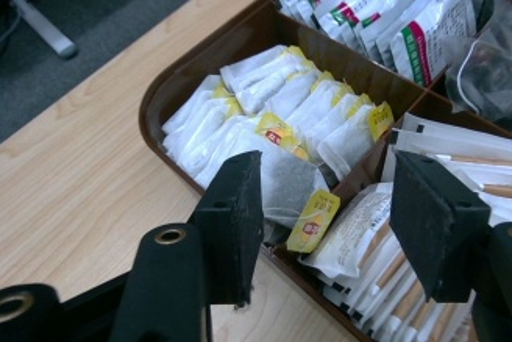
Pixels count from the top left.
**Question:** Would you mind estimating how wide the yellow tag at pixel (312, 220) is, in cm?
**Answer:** about 1.4 centimeters

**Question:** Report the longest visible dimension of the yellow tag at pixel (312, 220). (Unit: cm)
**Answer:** about 3.3 centimeters

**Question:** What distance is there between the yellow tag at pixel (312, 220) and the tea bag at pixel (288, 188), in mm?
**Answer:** about 24 millimeters

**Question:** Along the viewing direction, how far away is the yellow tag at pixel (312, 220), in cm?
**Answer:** about 16.5 centimeters

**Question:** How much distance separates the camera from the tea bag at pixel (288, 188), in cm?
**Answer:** about 17.8 centimeters

